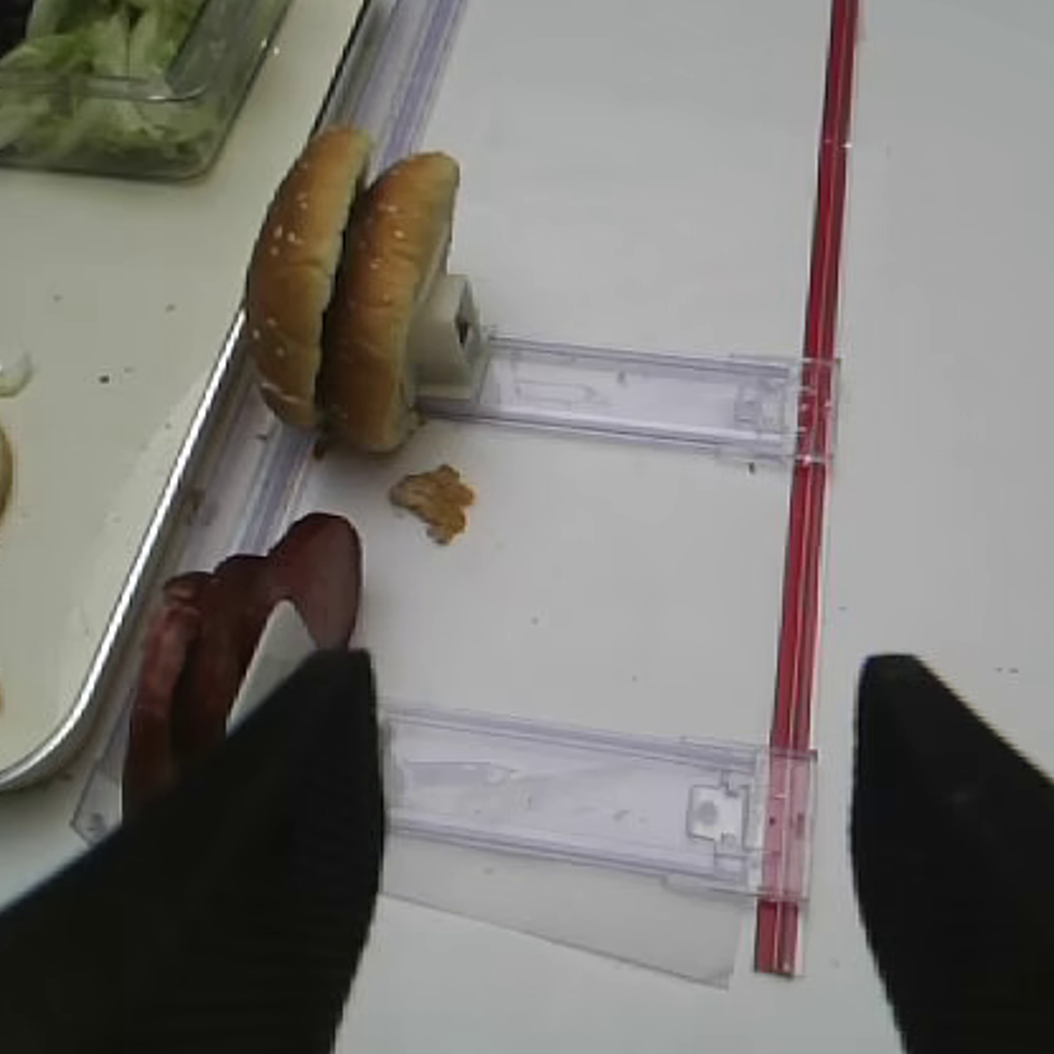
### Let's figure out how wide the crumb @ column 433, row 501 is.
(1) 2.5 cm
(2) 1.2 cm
1

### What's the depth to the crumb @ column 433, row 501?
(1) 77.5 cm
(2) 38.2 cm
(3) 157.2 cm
2

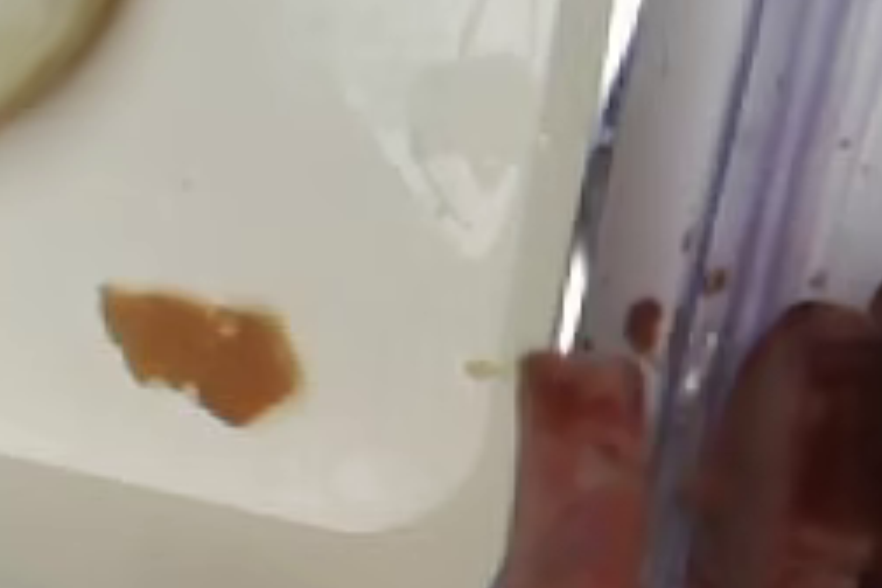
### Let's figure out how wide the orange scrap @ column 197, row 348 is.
1.2 cm

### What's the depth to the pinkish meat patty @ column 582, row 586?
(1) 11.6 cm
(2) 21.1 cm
1

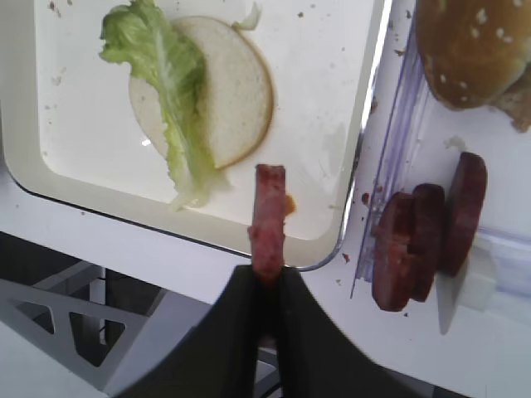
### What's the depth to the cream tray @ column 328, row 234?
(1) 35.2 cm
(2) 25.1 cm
2

